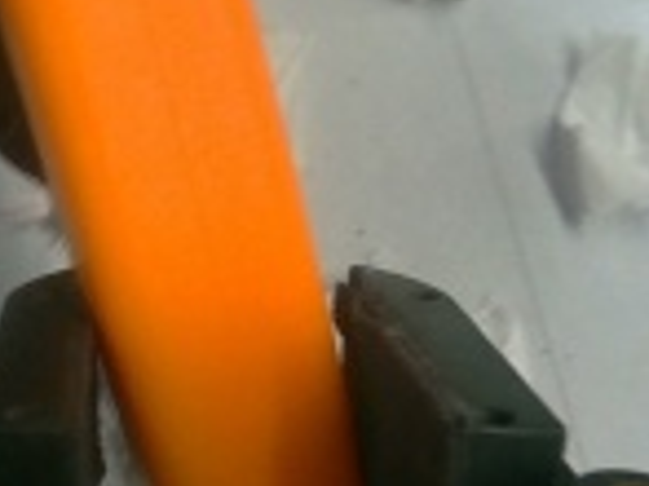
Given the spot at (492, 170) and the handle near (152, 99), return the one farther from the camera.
the spot at (492, 170)
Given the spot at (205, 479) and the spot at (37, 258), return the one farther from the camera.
the spot at (37, 258)
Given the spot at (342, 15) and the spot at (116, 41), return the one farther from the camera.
the spot at (342, 15)
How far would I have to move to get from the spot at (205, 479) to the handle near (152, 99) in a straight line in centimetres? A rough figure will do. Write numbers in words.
four centimetres
